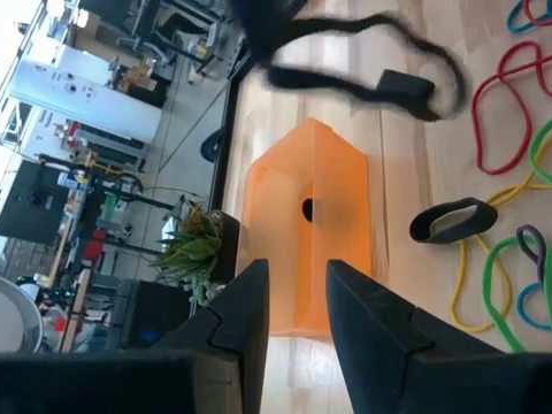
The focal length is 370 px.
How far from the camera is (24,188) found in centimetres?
291.8

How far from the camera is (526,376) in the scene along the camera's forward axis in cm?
3.6

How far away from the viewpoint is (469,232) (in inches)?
9.03

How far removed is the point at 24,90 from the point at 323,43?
175.22 inches

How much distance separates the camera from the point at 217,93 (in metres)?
3.704

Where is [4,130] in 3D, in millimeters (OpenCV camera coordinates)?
(-2859, -804, 3794)

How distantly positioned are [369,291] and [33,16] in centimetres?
498.9

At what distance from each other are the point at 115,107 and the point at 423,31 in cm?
456.3

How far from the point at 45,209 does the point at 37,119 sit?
1586mm

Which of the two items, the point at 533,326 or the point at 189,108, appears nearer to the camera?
the point at 533,326

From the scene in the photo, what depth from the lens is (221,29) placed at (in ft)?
12.806

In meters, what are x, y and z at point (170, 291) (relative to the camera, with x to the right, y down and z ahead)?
(-0.783, 0.628, 2.734)

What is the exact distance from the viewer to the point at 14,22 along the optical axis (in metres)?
3.761

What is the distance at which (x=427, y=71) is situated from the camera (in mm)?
320

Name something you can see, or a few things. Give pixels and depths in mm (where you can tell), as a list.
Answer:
- bin (313, 196)
- black clip (399, 85): 321 mm

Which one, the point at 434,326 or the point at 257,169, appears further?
the point at 257,169

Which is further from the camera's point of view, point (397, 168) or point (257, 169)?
point (257, 169)

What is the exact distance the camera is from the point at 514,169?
23.3 centimetres
